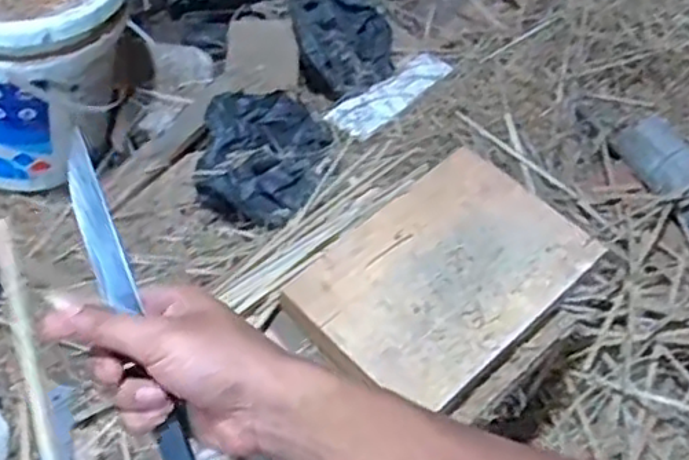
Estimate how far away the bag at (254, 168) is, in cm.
121.7
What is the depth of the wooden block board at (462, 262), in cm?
80.1
